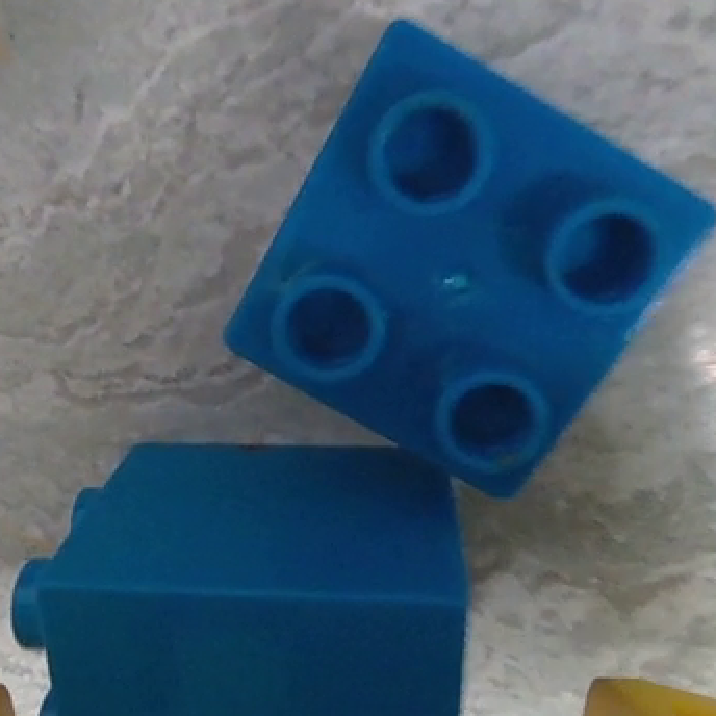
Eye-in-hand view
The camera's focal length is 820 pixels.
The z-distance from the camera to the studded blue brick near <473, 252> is 69 mm.
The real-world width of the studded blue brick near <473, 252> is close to 31 mm.
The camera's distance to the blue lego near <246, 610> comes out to 72 mm.
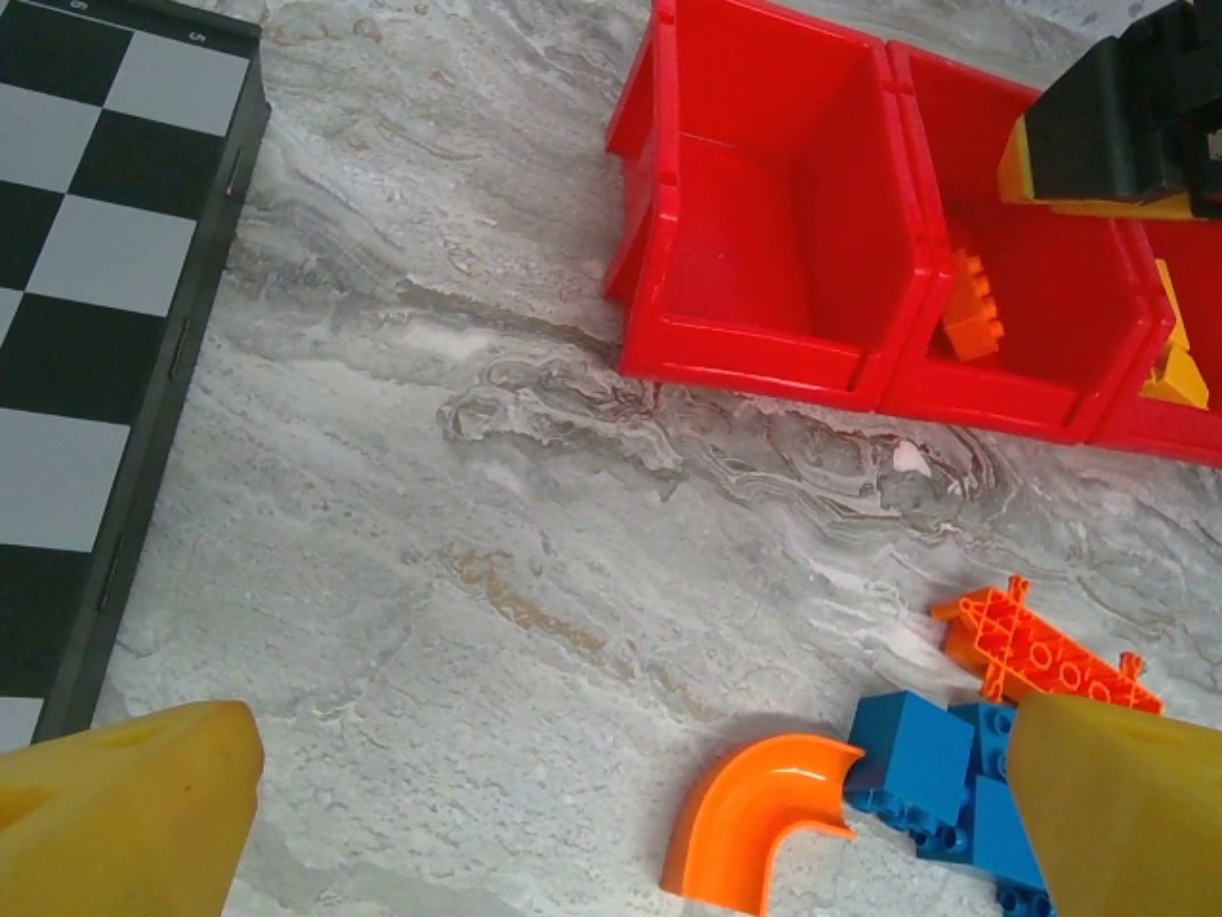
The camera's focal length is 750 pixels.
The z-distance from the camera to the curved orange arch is 275 mm.
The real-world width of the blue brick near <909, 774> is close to 38 mm.
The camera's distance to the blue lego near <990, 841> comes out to 269 mm.
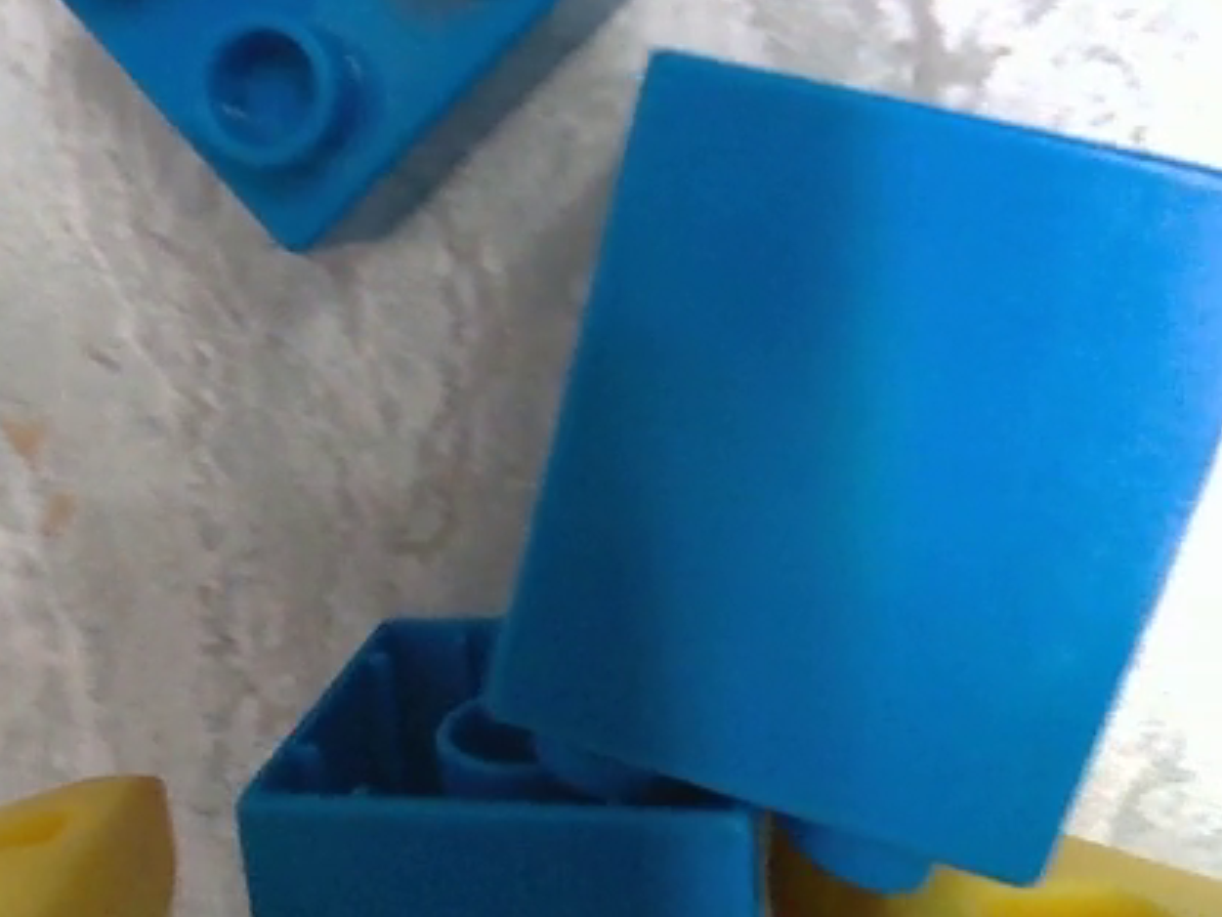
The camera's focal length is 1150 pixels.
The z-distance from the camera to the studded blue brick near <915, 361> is 59 mm.
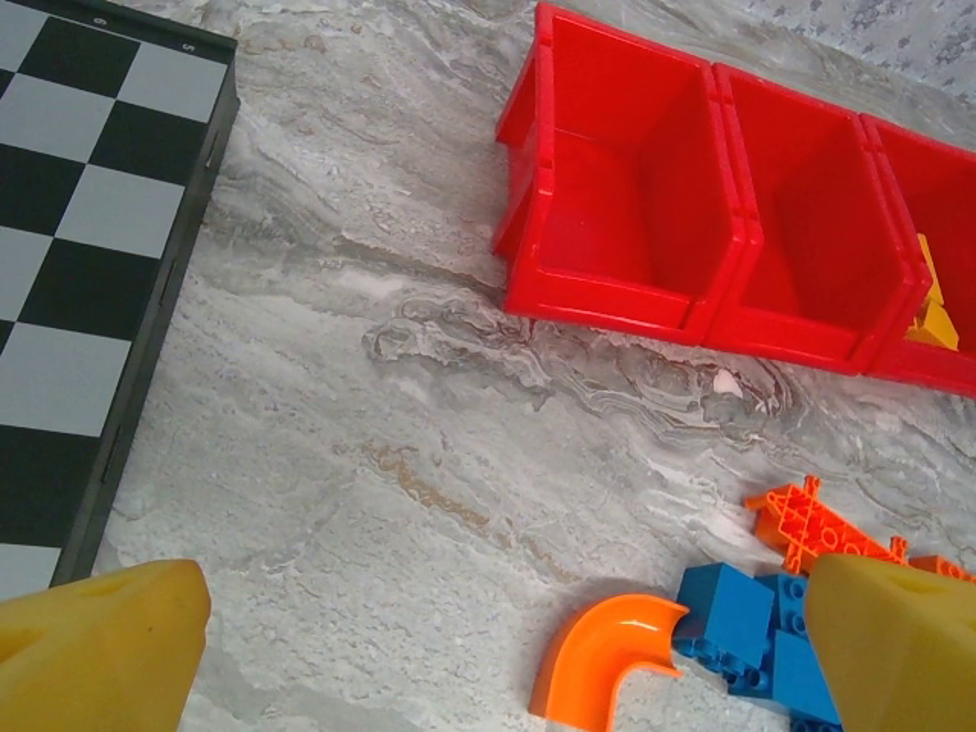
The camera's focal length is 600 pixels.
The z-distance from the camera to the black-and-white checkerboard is 276 mm.
